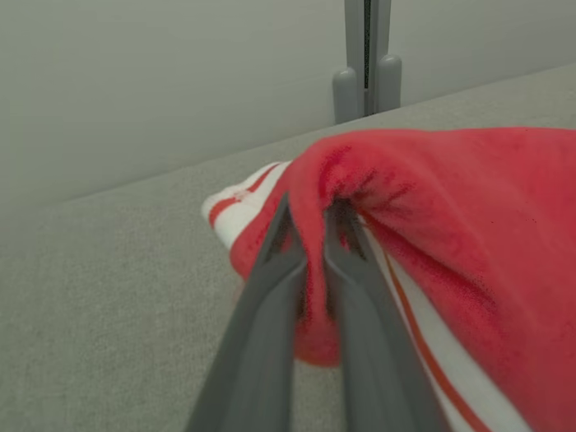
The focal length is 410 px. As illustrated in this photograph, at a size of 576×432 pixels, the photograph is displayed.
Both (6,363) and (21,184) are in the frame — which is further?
(21,184)

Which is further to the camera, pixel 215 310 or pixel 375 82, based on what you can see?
pixel 375 82

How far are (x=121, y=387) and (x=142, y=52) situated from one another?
40.5cm

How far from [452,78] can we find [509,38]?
0.109 m

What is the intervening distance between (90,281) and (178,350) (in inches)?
3.40

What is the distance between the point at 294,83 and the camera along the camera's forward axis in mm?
571

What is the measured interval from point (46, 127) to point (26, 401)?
413 mm

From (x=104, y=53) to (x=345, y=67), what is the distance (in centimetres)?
31.8

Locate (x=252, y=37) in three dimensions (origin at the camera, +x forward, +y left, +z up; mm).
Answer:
(506, 47, 231)

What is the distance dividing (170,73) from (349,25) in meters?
0.248

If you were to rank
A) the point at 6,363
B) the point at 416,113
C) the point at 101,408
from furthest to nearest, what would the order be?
the point at 416,113, the point at 6,363, the point at 101,408

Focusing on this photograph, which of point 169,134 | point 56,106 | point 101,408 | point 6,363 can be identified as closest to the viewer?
point 101,408

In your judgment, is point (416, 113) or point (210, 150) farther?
point (210, 150)

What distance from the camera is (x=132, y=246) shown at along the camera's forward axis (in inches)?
11.19

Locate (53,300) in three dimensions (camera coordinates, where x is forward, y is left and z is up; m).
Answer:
(0.266, 0.145, -0.052)

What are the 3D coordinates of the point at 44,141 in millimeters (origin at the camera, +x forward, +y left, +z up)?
(548, 322, 99)

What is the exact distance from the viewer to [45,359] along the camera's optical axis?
0.241 metres

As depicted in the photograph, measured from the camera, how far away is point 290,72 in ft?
1.830

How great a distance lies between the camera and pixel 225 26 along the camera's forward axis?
19.25 inches

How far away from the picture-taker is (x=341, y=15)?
511mm

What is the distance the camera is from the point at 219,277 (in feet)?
0.828

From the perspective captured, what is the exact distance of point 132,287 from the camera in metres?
0.261

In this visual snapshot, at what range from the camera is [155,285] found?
0.847 ft
